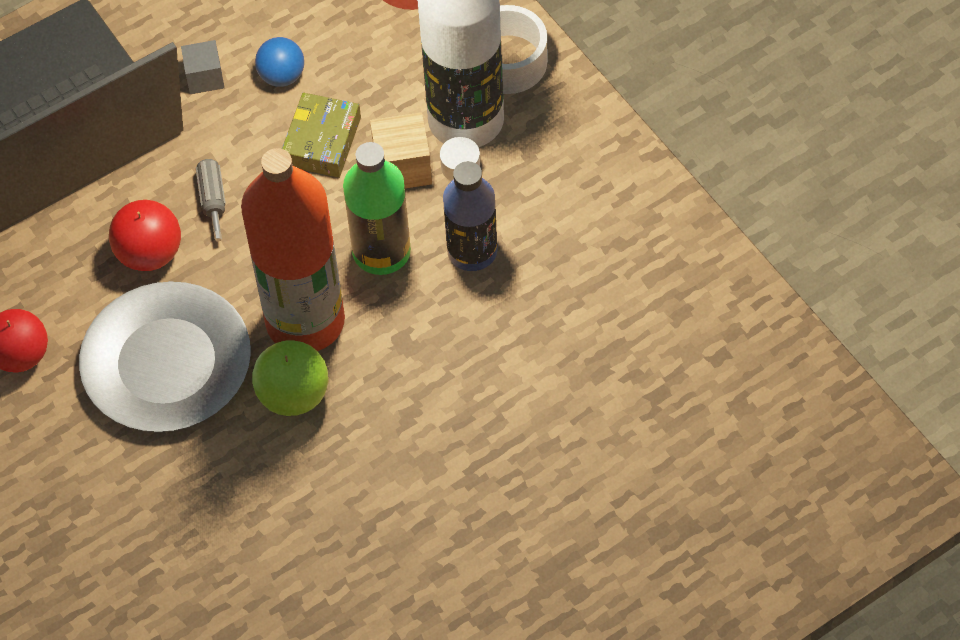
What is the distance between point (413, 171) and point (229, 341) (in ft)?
0.938

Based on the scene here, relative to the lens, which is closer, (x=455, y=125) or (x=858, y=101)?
(x=455, y=125)

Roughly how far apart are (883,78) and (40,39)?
141.7cm

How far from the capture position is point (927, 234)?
142.19 inches

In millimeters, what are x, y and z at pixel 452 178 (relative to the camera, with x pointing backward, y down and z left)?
(-2792, -160, 31)

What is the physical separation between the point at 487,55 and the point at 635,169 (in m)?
0.235

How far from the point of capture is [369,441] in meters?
2.634

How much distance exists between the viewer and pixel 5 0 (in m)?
3.879

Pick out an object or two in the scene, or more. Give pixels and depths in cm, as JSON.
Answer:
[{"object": "plate", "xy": [164, 356], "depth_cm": 268.9}]

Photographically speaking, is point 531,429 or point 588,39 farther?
point 588,39

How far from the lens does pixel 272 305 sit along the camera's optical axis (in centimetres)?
261.6

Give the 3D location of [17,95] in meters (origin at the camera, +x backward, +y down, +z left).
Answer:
(-2.861, -0.260, 0.536)

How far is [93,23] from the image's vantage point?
9.548ft

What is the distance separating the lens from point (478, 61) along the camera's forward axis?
8.793 feet

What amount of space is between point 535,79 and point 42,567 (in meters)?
0.798

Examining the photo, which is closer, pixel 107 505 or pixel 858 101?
pixel 107 505

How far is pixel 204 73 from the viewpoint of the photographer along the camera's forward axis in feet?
9.317

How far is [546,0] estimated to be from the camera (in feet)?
12.622
